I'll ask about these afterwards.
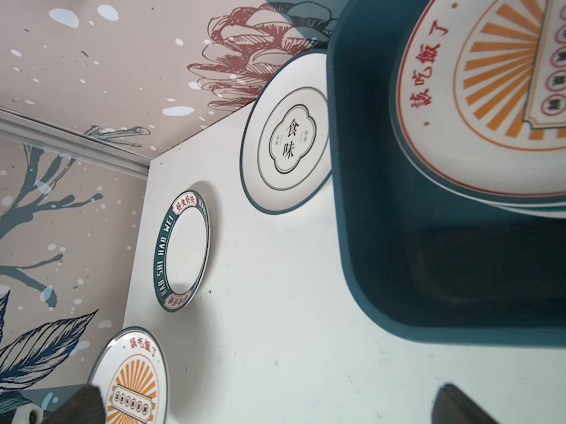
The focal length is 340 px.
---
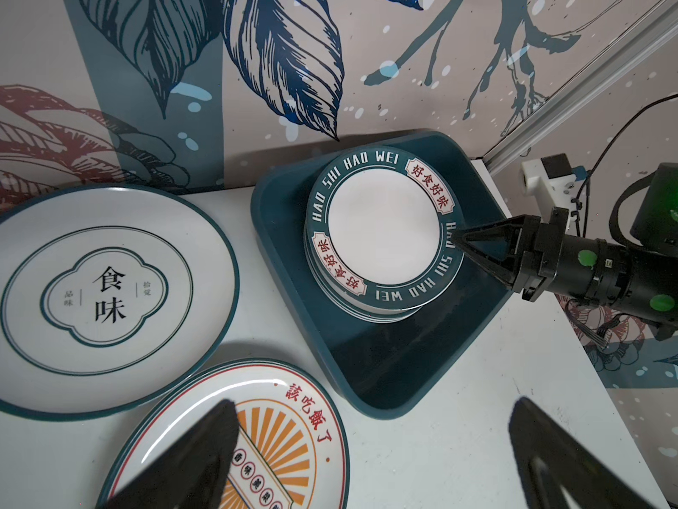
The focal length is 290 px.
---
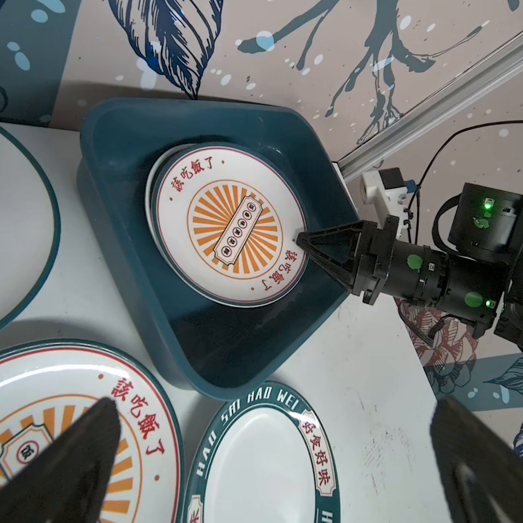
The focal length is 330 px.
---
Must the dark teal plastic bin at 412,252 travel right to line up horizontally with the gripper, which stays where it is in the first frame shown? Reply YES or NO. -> NO
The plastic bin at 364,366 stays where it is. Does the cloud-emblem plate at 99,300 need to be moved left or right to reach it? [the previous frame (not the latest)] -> right
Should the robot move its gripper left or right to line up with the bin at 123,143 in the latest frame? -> left
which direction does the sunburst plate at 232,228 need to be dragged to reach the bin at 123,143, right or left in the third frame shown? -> left
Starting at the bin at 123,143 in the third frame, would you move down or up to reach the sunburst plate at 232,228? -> down
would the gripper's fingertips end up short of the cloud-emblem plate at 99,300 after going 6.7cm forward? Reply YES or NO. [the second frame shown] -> YES
